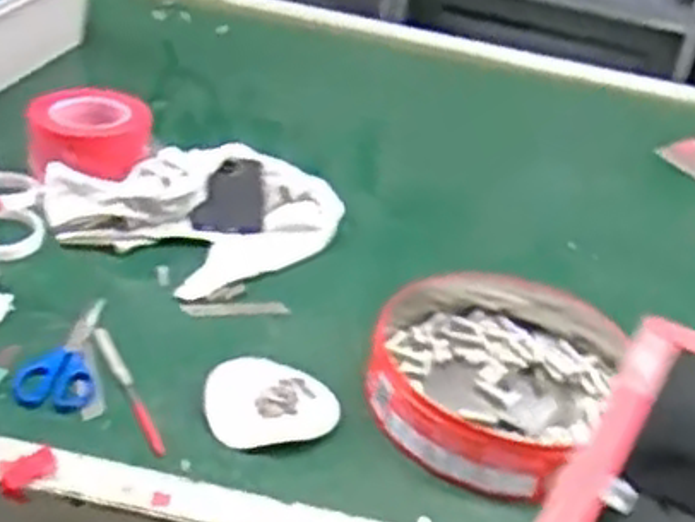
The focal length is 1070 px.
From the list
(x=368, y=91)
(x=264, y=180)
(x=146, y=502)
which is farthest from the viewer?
(x=368, y=91)

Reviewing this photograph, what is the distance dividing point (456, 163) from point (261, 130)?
29.2 centimetres

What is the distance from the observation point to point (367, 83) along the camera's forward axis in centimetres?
152.1

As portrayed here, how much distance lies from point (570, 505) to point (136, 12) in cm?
124.6

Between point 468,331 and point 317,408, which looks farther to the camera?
point 468,331

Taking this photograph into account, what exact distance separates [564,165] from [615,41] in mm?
366

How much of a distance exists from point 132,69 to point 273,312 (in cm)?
51.7

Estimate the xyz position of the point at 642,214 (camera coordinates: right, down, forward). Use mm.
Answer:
(400, -61, 1451)

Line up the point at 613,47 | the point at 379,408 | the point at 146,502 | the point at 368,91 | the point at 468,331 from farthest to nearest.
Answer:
the point at 613,47
the point at 368,91
the point at 468,331
the point at 379,408
the point at 146,502

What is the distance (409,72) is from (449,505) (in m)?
0.855

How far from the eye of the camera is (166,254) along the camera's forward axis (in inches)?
44.00

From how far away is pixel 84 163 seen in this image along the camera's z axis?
1.161 metres

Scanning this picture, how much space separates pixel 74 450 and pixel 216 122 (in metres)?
0.650

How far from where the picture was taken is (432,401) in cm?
93.2

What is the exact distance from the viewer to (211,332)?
3.334ft

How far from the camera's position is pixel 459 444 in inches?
34.79

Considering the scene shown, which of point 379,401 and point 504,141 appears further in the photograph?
point 504,141

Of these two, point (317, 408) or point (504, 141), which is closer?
point (317, 408)

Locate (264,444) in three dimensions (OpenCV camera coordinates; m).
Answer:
(-0.070, 0.155, 0.892)

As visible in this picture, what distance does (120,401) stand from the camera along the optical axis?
3.010 feet

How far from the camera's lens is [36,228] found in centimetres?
111.6

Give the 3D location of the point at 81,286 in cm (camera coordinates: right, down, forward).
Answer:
(-26.1, 2.7, 105.7)

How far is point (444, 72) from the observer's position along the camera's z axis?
61.64 inches
